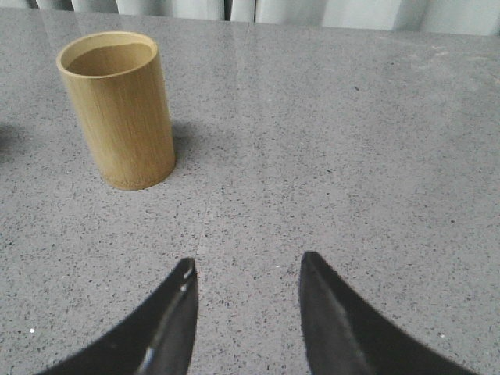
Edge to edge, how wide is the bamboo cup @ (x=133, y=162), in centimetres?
Measured across, the bamboo cup @ (x=133, y=162) comes to 7.6 centimetres.
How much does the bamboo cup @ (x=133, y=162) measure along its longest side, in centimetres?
The longest side of the bamboo cup @ (x=133, y=162) is approximately 14.6 centimetres.
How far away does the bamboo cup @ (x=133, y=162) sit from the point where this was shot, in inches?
The bamboo cup @ (x=133, y=162) lies at roughly 14.1 inches from the camera.
